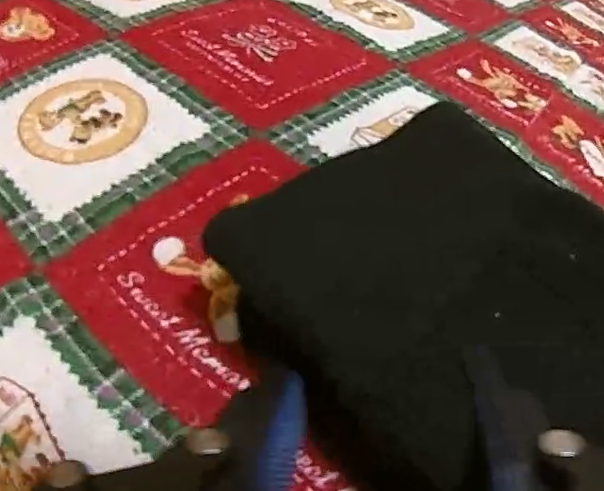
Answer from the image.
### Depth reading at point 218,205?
Around 15.1 centimetres

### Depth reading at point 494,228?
Around 14.3 centimetres

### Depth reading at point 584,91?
Around 26.3 centimetres

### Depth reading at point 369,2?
Around 27.4 centimetres

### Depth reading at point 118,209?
Around 14.3 centimetres

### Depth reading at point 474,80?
Around 23.8 centimetres

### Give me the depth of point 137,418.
Around 10.6 centimetres

